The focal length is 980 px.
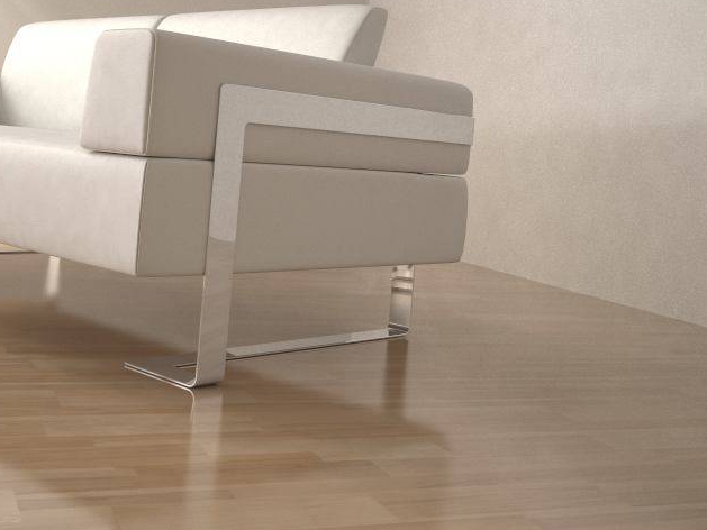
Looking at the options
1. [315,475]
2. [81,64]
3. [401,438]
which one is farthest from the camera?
[81,64]

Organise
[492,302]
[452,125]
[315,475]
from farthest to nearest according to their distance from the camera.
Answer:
[492,302] → [452,125] → [315,475]

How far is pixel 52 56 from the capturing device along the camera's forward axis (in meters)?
2.80

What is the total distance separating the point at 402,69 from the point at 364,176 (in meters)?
2.75

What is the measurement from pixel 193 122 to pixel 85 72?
124 cm

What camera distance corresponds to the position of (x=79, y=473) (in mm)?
1215

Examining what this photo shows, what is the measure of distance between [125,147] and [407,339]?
938mm

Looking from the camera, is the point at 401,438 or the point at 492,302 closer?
the point at 401,438

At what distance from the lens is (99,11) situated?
4.35m

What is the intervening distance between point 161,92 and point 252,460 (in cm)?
57

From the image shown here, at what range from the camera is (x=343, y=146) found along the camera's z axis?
1.85 metres

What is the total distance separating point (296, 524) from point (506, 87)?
9.45 feet

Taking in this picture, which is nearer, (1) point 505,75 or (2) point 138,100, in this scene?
(2) point 138,100

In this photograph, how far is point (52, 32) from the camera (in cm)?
286

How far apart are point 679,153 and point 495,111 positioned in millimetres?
1013

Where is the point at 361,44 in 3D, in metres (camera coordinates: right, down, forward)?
(0.02, -0.47, 2.09)

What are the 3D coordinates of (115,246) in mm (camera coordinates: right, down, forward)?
(-376, -28, 1553)

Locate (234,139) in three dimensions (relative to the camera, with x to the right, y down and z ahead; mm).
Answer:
(-199, -208, 1630)

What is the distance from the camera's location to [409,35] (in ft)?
14.7

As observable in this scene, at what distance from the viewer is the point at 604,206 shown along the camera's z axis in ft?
10.7

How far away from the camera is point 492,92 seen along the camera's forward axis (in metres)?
3.85

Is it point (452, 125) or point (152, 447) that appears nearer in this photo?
point (152, 447)

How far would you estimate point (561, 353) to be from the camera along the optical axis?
7.47 feet
